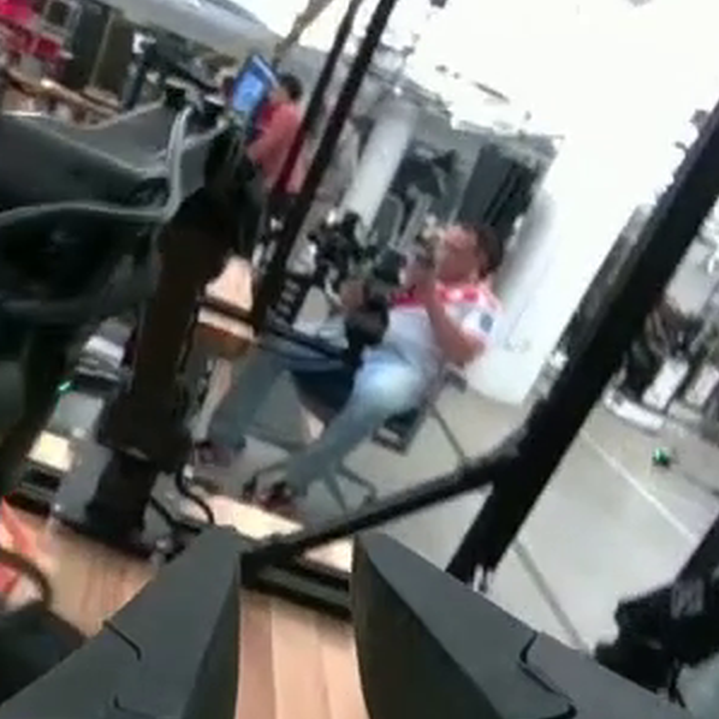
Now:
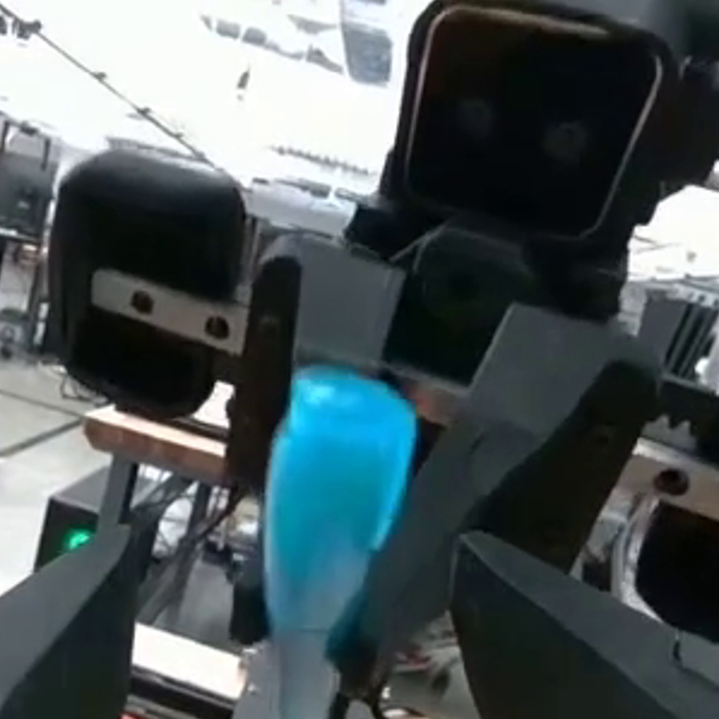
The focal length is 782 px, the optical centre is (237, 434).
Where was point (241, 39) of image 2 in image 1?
out of view
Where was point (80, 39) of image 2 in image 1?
out of view
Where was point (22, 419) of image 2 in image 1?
out of view
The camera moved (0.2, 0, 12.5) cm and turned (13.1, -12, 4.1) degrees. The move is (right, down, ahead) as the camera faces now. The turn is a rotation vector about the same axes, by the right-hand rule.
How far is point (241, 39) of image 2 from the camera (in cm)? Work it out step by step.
Same point in image 1: out of view, so can't triangulate
Depth by eye ≈ 516.8 cm
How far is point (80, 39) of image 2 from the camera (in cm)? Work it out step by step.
Same point in image 1: out of view, so can't triangulate
Depth by eye ≈ 531.5 cm
